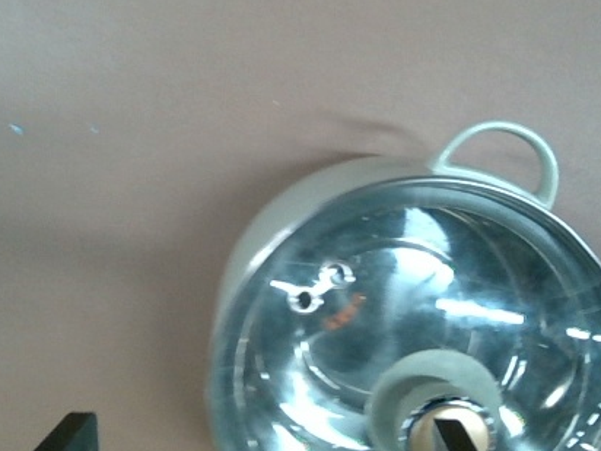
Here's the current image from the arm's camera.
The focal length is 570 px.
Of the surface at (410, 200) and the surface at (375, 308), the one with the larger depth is the surface at (375, 308).
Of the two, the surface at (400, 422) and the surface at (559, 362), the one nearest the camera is the surface at (400, 422).
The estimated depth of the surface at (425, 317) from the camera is 0.414 meters.
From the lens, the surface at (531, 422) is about 0.362 meters away.
